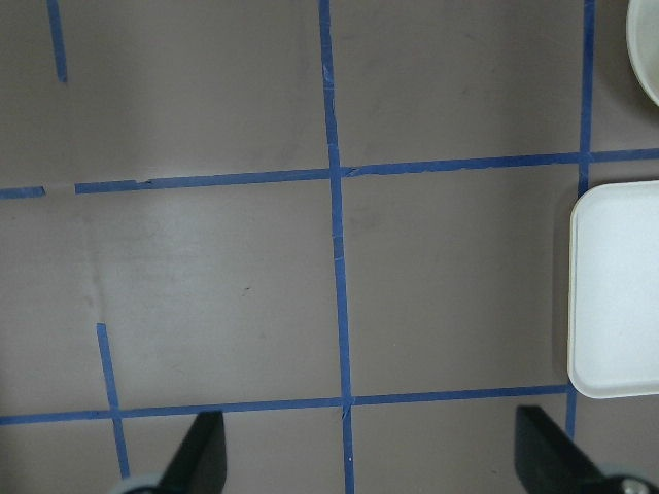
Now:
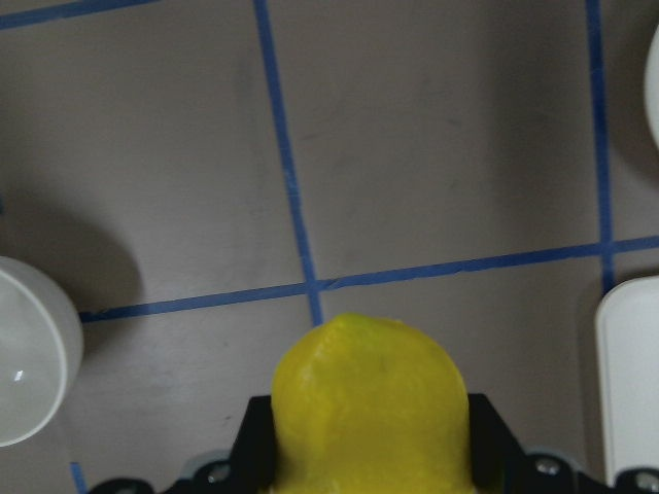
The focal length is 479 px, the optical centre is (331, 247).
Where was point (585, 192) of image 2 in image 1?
[571, 108]
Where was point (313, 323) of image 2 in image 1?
[333, 207]
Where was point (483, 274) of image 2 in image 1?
[482, 172]
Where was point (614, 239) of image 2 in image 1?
[591, 150]
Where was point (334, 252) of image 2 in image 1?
[357, 142]
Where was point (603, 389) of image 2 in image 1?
[572, 282]
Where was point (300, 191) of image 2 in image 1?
[334, 85]
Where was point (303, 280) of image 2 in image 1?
[328, 165]
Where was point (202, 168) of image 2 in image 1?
[251, 56]
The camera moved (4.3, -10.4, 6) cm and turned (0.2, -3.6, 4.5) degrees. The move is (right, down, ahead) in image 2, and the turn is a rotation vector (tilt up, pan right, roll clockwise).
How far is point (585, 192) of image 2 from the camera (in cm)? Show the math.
Match in image 1: (571, 108)
Lens distortion: small
Corrected for the turn = (571, 108) rotated by (-0.2, 3.6, -4.5) degrees = (597, 85)
Parallax in y = 85 − 192 = -107 px
Pixels from centre = 85 − 247 = -162 px
Depth = (focal length × move down − pixels from centre × move ahead) ÷ parallax = (479 × (-10.4) − (-162) × 6) ÷ (-107) = (-4981.6 − (-972)) ÷ (-107) = -4009.6 ÷ (-107) = 37.5 cm
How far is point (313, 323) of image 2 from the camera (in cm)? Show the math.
Match in image 1: (333, 207)
Lens distortion: small
Corrected for the turn = (333, 207) rotated by (-0.2, 3.6, -4.5) degrees = (360, 207)
Parallax in y = 207 − 323 = -116 px
Pixels from centre = 207 − 247 = -40 px
Depth = (focal length × move down − pixels from centre × move ahead) ÷ parallax = (479 × (-10.4) − (-40) × 6) ÷ (-116) = (-4981.6 − (-240)) ÷ (-116) = -4741.6 ÷ (-116) = 40.9 cm
